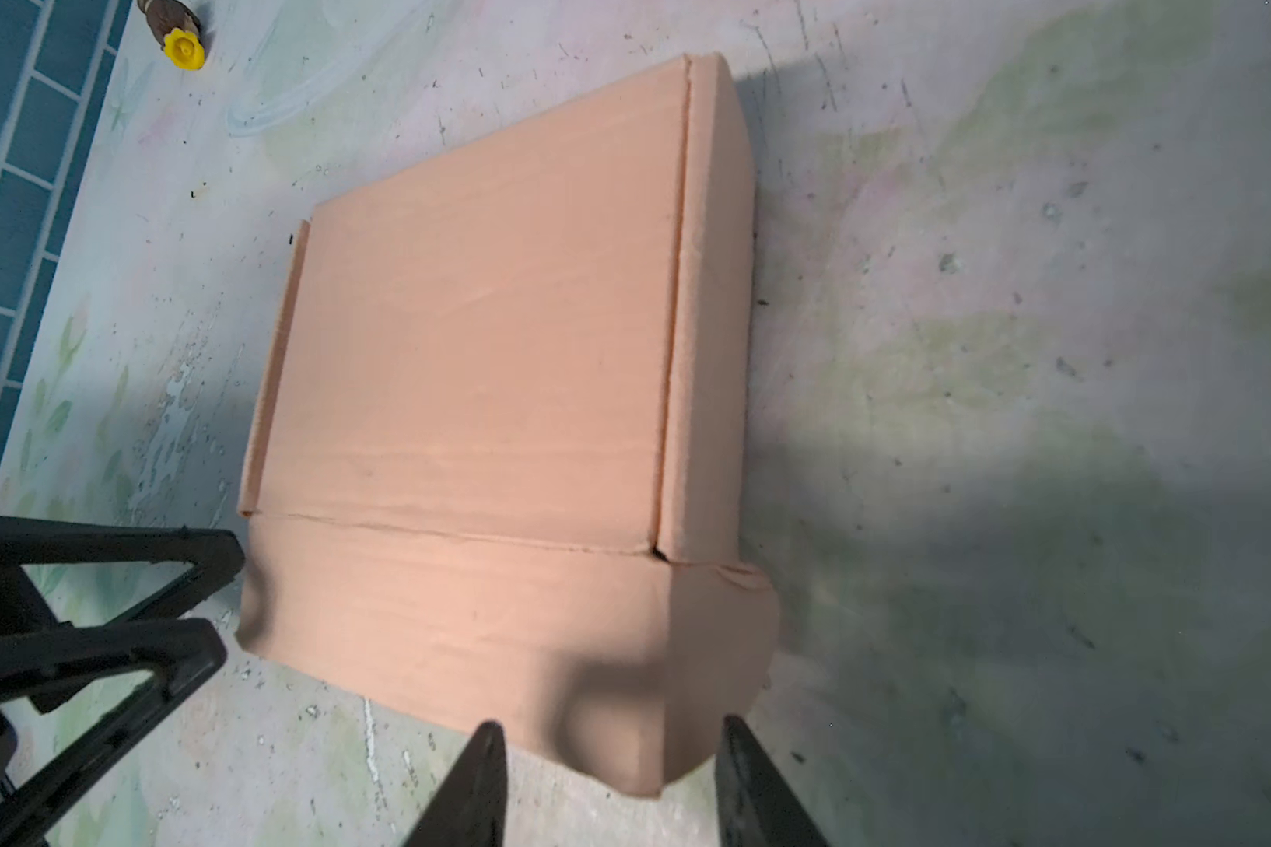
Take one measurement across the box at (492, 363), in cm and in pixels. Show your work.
Real span ≈ 14.3 cm
Edge pixels: (479, 140), (516, 746)
Span in pixels = √((516 − 479)² + (746 − 140)²) = 607 px
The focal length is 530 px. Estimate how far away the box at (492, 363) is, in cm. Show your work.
Depth = focal length × real span ÷ span in pixels = 530 × 14.3 ÷ 607 = 12.5 cm
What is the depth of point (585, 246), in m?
0.119
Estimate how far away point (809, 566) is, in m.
0.124
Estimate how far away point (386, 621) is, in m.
0.131
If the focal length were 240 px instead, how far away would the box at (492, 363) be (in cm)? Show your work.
Depth = focal length × real span ÷ span in pixels = 240 × 14.3 ÷ 607 = 5.7 cm
